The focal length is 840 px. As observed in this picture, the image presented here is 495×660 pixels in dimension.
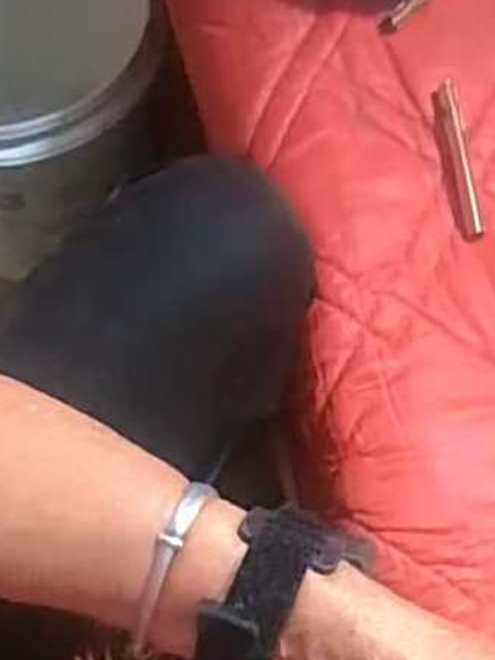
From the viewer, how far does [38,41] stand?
2.890 ft

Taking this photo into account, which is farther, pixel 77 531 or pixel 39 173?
pixel 39 173

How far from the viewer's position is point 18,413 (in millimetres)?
298

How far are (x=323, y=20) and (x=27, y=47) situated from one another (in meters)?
0.514

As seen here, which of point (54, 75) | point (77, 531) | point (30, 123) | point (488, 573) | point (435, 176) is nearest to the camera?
point (77, 531)

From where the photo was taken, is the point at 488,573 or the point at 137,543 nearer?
the point at 137,543

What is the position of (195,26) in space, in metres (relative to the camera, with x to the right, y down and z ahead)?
(-0.029, -0.177, 0.502)

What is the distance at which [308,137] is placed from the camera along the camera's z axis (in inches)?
16.96

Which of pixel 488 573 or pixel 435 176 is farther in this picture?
pixel 435 176

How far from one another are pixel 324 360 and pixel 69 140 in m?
0.359

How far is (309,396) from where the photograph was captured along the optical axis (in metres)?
0.393

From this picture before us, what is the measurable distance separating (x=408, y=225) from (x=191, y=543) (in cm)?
21.5

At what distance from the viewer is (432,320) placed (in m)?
0.404

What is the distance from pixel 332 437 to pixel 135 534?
12.9cm

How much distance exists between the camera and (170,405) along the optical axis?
0.395m

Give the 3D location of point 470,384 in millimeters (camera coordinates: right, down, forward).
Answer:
(106, 26, 392)

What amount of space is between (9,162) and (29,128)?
34mm

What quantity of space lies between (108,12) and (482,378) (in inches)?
23.72

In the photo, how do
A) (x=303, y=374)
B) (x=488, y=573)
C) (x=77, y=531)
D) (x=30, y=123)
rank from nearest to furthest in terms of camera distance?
(x=77, y=531)
(x=488, y=573)
(x=303, y=374)
(x=30, y=123)

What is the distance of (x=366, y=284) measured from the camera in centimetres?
40.5

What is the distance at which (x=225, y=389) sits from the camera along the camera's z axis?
1.297ft

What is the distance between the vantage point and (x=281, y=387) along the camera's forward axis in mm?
397

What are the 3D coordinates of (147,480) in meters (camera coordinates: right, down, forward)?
(-0.034, 0.052, 0.290)
